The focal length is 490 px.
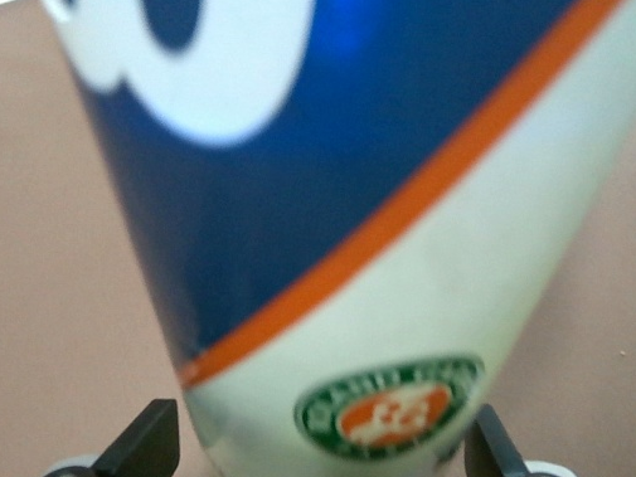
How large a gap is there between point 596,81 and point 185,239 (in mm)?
83

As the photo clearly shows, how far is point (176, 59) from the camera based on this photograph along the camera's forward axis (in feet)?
0.231

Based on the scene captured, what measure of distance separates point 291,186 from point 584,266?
9.40 inches

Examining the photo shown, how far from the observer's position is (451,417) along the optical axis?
0.102 m

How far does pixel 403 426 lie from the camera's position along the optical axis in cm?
9.6

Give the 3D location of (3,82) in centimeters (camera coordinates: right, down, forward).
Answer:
(-23.2, -11.6, 38.0)

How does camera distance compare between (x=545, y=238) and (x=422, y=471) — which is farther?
(x=545, y=238)

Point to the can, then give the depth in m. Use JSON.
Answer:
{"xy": [363, 257], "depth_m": 0.077}

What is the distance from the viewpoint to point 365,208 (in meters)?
0.073

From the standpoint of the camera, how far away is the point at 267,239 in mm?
78

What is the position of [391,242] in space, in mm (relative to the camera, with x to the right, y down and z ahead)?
(11, 1, 76)

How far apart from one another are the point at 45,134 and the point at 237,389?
0.993 ft

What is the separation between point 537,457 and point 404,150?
16.5 centimetres

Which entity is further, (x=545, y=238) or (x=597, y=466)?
(x=597, y=466)

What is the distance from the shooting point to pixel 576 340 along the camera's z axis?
0.221m

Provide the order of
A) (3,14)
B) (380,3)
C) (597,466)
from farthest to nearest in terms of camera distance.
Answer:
(3,14) → (597,466) → (380,3)

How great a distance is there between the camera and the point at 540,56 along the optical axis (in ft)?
0.227

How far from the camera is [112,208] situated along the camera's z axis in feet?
0.921
